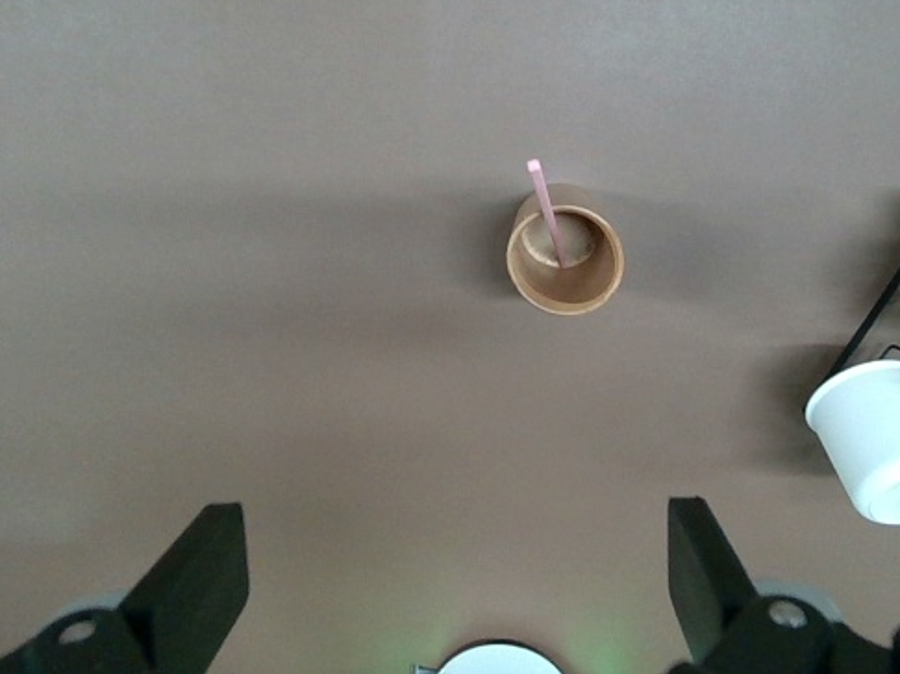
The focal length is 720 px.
Work out how far the gripper fingertips are from the brown cylindrical holder located at (575, 287). In mm, please.
=> 399 mm
